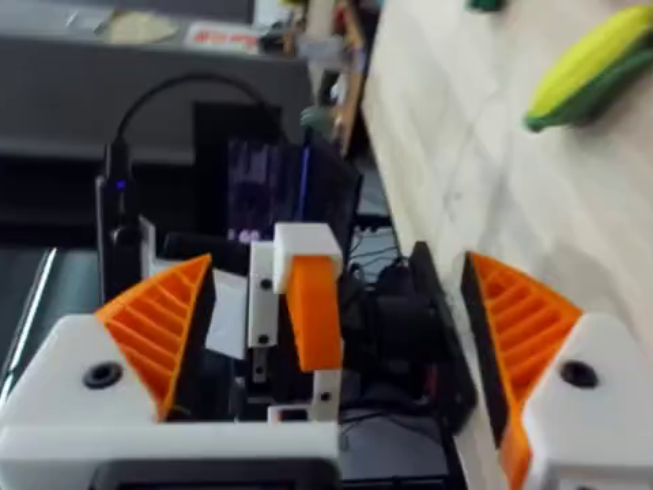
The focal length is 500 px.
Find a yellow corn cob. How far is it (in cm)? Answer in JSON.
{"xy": [593, 61], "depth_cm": 25.9}
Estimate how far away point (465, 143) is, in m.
0.467
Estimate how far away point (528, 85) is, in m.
0.368
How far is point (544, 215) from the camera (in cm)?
33.8
